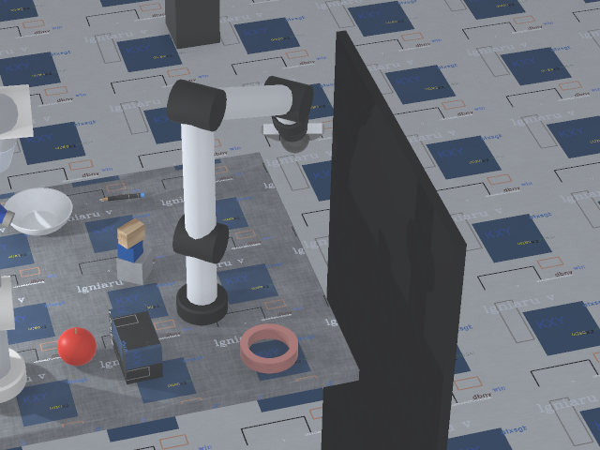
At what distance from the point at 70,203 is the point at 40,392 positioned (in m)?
0.474

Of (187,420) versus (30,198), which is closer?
(30,198)

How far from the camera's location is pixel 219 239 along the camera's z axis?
3258 mm

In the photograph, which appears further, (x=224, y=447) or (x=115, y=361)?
(x=224, y=447)

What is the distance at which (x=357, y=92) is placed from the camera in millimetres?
3565

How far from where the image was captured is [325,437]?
4314 millimetres

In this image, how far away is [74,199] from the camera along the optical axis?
3.628 meters

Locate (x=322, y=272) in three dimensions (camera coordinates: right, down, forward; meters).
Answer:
(0.060, 0.124, 4.897)

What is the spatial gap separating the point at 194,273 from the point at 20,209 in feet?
1.519

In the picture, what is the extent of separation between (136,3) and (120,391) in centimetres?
284.8

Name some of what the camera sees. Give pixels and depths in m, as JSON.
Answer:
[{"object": "block", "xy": [130, 252], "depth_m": 3.391}, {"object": "bowl", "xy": [39, 210], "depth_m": 3.591}]

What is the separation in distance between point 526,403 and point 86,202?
55.54 inches

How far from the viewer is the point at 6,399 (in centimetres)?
318.9

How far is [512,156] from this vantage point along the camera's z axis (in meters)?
5.302

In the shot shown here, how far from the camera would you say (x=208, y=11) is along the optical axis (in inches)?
221.75

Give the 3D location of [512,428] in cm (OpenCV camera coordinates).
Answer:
(50.8, 48.8, 446.6)

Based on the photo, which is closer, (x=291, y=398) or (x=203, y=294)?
(x=203, y=294)

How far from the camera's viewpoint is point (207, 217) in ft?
10.561
